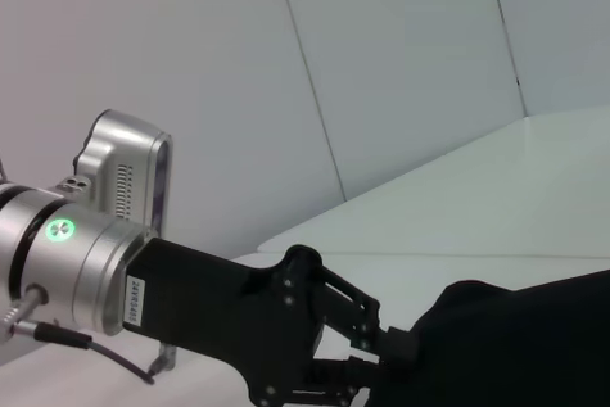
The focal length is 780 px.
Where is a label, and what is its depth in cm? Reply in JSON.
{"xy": [135, 285], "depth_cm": 39.3}
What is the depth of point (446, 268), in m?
0.651
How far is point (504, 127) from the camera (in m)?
1.284
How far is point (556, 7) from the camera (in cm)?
120.4
